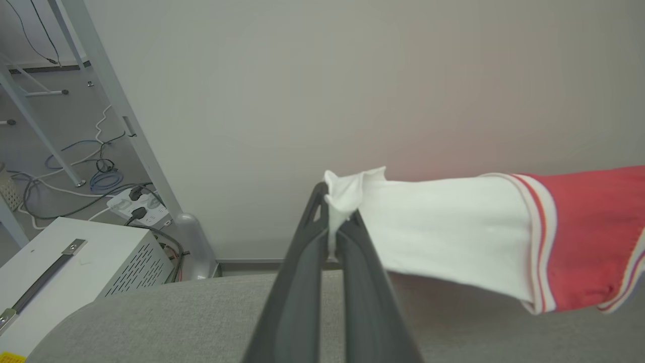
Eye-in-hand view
I'd like the distance from the camera to the spot at 431,82. (Unit: inches)
12.7 in
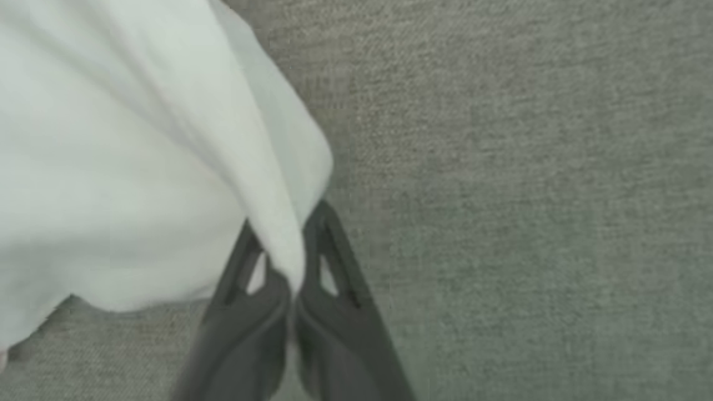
I'd like the distance from the camera to the spot at 568,14. (Unit: inches)
4.8 in
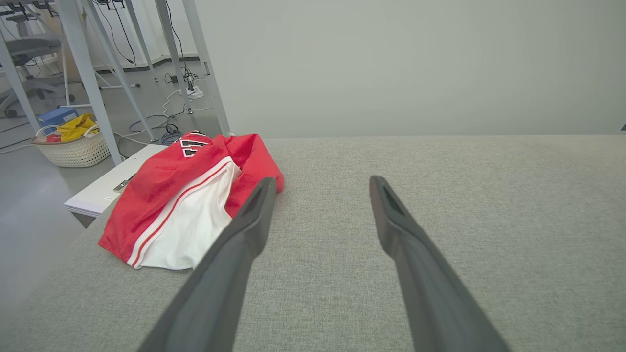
I'd like the distance from the camera to the spot at 332,106. (Unit: inches)
26.2 in
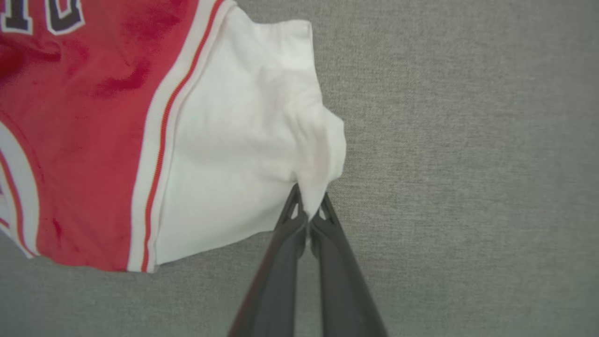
I'd like the distance from the camera to the spot at 360,168. (Unit: inches)
5.1 in
